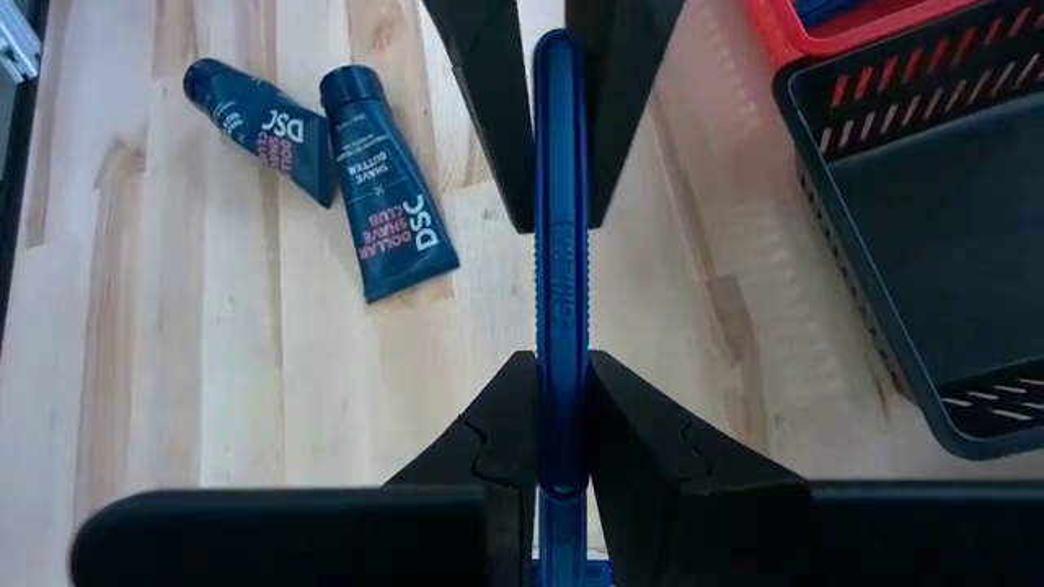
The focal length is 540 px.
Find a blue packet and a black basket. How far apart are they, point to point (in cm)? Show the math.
Blue packet: pixel (403, 247), depth ≈ 23.4 cm
Black basket: pixel (915, 113), depth ≈ 18.0 cm
Difference in the image plane ≈ 19.0 cm
Depth difference = 23.4 − 18.0 = 5.4 cm
Straight-line distance = √(difference in the image plane² + depth difference²) = √(19.0² + 5.4²) = 19.8 cm
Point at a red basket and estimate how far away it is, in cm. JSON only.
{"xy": [853, 35], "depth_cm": 14.8}
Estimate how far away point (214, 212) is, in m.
0.28
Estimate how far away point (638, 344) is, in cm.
20.1
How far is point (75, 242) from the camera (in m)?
0.30
